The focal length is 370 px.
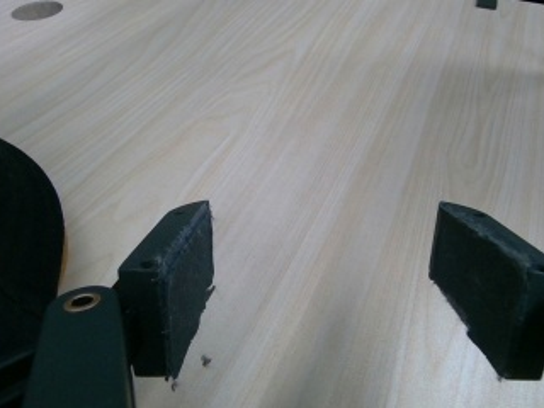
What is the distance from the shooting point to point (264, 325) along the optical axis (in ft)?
0.568

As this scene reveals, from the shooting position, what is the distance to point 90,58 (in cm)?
33.2

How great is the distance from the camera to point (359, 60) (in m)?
0.325

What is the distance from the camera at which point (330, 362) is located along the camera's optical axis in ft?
0.528

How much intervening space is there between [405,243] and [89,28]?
361 mm

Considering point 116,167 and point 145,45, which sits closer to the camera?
point 116,167

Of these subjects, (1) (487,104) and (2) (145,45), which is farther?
(2) (145,45)

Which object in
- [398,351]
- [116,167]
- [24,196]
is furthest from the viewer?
[116,167]

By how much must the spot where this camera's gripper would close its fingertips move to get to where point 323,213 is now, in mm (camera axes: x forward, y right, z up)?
(103, 15, 2)

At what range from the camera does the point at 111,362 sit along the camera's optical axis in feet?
0.175

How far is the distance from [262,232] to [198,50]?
0.213 meters

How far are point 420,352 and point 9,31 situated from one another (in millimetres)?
443

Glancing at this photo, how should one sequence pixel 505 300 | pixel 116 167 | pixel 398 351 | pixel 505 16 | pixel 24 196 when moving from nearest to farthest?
pixel 505 300
pixel 398 351
pixel 24 196
pixel 116 167
pixel 505 16

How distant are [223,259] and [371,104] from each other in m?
0.172

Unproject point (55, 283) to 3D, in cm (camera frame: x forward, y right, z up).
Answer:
(18.7, -10.7, -3.9)

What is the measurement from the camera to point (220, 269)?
19.3 centimetres

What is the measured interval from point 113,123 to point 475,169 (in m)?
0.254

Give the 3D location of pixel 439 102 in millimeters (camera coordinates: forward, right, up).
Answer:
(283, 132, 80)

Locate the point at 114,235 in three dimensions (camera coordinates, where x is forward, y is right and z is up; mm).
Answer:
(209, -87, -17)

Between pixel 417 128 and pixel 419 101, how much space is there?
0.036 meters

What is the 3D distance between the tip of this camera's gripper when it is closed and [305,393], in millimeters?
83

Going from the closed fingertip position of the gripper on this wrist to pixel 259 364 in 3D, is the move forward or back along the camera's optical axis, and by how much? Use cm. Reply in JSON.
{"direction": "forward", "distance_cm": 4.9}

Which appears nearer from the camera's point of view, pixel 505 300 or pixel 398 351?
pixel 505 300

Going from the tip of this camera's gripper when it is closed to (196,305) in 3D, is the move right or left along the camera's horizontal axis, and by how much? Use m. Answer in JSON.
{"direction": "left", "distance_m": 0.033}

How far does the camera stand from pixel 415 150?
248mm

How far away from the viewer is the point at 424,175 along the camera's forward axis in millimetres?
233

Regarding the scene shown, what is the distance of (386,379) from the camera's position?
155 millimetres
